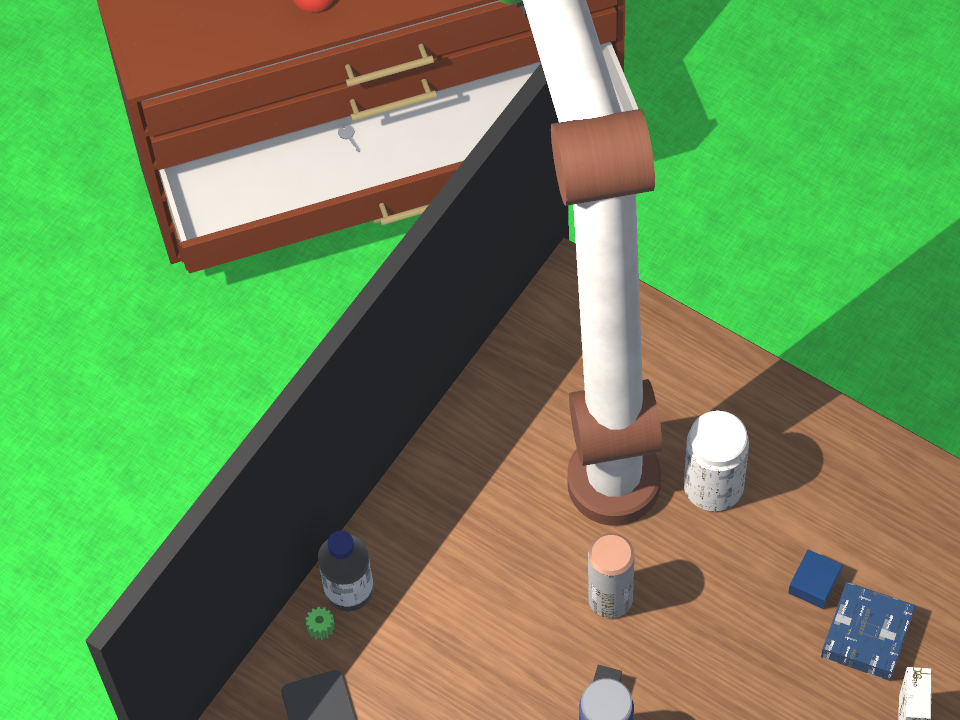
depth of the block located at column 815, row 579
Answer: 10.7 feet
What is the distance between the camera and the can located at column 610, row 575?
Answer: 10.4 feet
So how far is the can located at column 610, row 575 from the box located at column 916, row 694?
Answer: 1.2 feet
Can you tell how far the box located at column 916, row 694 is from the camera?
Answer: 10.2 feet
Now determine: the bottle located at column 345, row 571 or point column 797, row 361, which is farther from the camera?
Answer: point column 797, row 361
the depth at point column 326, row 688?
Answer: 10.6 feet
